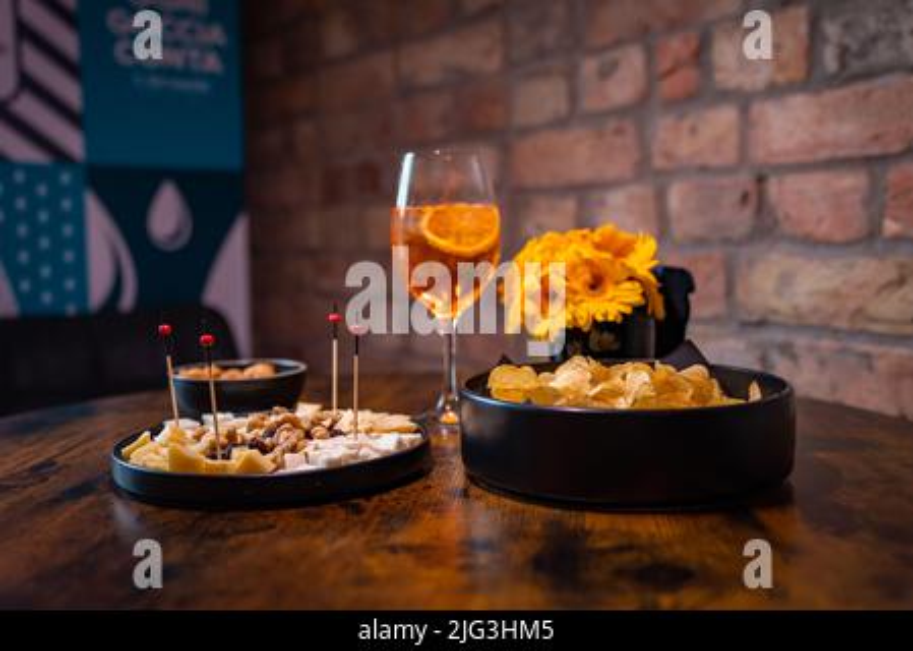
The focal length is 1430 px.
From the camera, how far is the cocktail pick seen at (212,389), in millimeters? ~891 mm.
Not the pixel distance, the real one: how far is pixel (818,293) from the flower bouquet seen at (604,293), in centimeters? ~45.0 cm.
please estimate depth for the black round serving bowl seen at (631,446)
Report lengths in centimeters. ~81.1 cm.
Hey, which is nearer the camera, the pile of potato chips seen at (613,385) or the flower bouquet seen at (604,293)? The pile of potato chips.
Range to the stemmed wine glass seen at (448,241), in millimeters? ~1091 mm.
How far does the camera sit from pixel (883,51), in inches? ~52.2 in.
